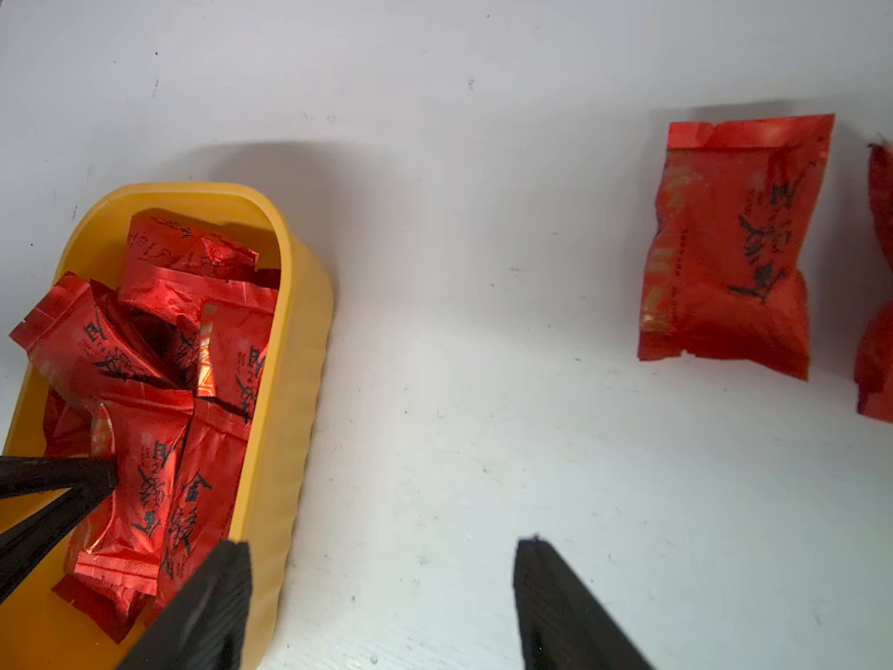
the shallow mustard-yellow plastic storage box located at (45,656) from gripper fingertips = 10 in
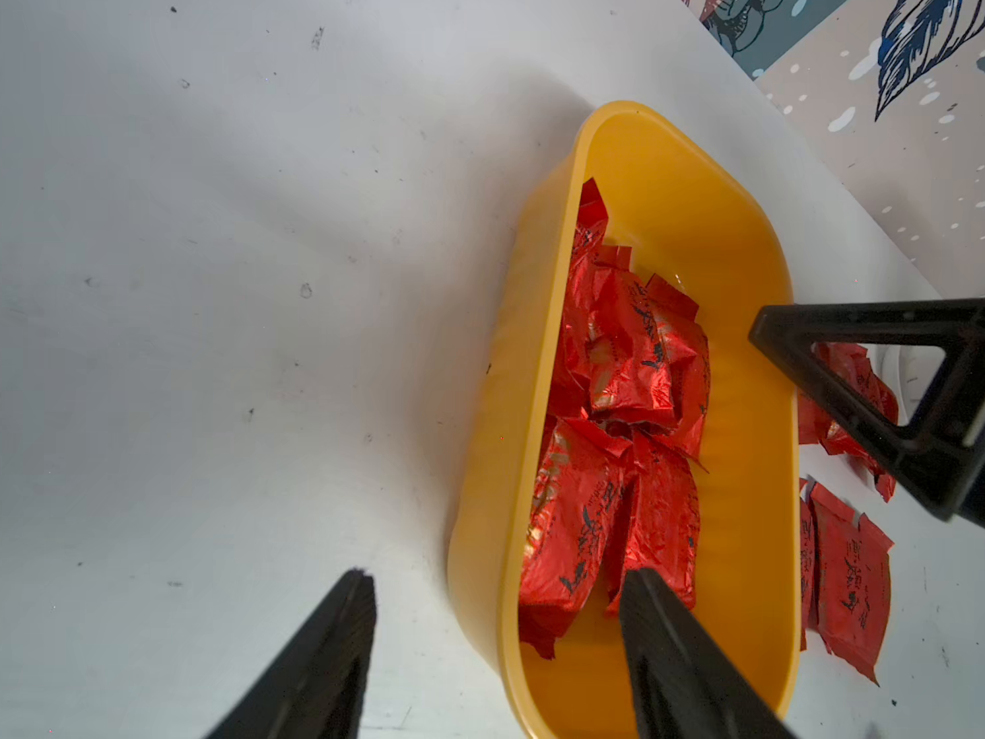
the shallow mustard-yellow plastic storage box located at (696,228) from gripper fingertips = 9 in
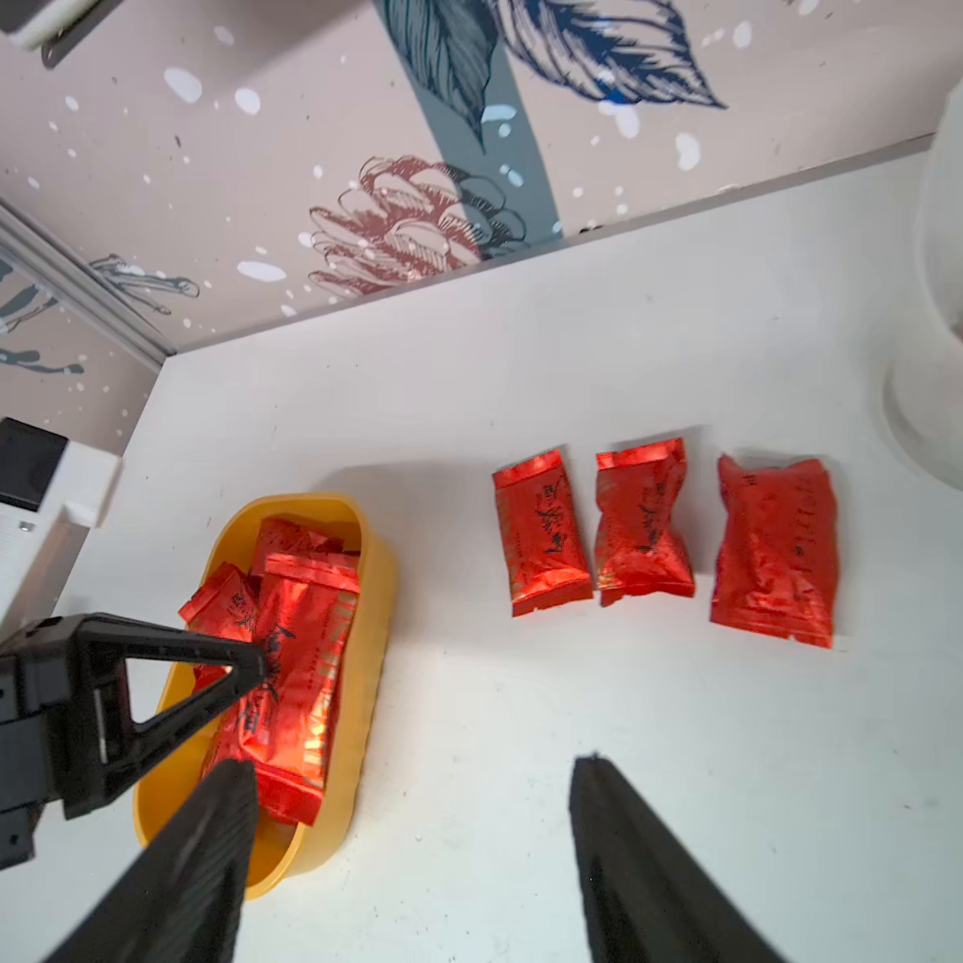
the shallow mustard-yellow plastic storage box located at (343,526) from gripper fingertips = 13 in
